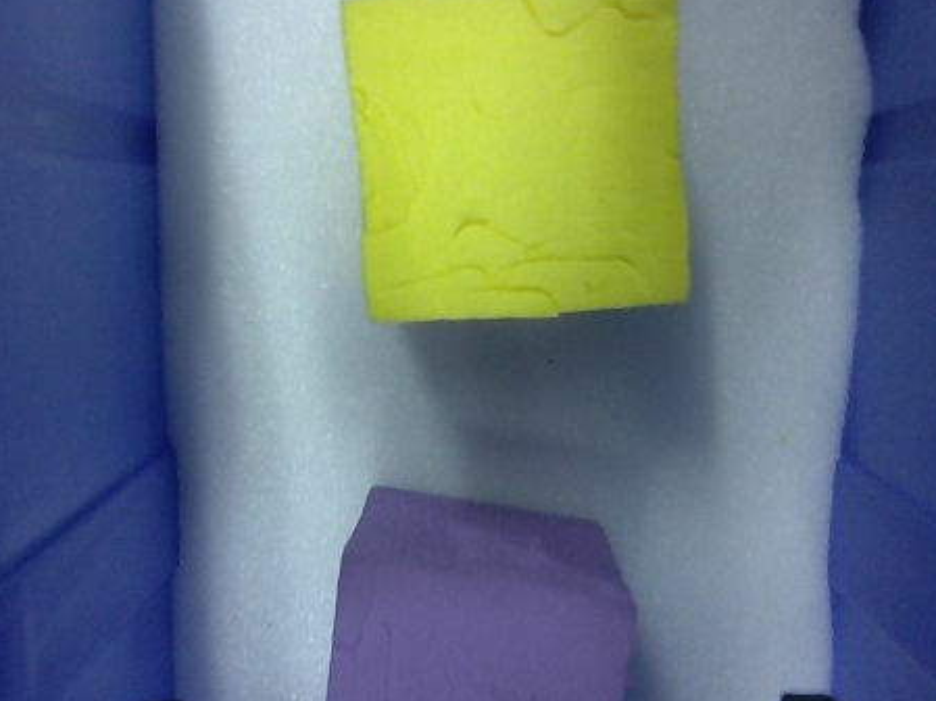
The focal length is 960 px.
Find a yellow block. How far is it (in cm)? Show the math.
Position in the image: (524, 147)
Opposite edges: (362, 162), (680, 135)
Apparent span = sqrt((680 - 362)^2 + (162 - 135)^2) = 319 px
Physical span ≈ 5.8 cm
Depth = focal length * physical span / apparent span = 960 * 5.8 / 319 = 17.5 cm
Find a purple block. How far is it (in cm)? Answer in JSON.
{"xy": [476, 697], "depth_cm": 19.1}
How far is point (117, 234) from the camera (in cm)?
22.1
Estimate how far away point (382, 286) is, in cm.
18.2
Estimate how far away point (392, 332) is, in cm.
24.2
